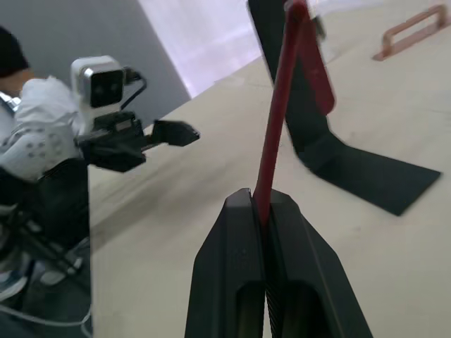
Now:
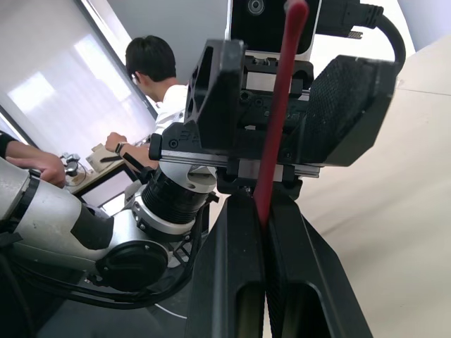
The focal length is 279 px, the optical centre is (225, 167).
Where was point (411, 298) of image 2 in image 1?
hidden
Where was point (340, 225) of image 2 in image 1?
[200, 184]
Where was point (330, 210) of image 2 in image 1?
[193, 176]
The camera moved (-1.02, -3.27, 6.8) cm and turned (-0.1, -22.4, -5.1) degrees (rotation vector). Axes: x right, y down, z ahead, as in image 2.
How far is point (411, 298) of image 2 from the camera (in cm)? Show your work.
Same point in image 1: hidden, so can't triangulate
Estimated depth ≈ 18.4 cm
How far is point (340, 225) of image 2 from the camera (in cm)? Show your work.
Same point in image 1: (200, 184)
Lens distortion: small
With the camera's turn undone = (200, 184) rotated by (0.1, 22.4, 5.1) degrees = (310, 187)
Parallax in y = 187 - 225 = -38 px
Pixels from centre = 187 - 167 = 20 px
Depth = (focal length × move down - pixels from centre × move ahead) / parallax = (279 × (-3.27) - 20 × 6.8) / (-38) = (-912.33 - 136) / (-38) = -1048.33 / (-38) = 27.6 cm
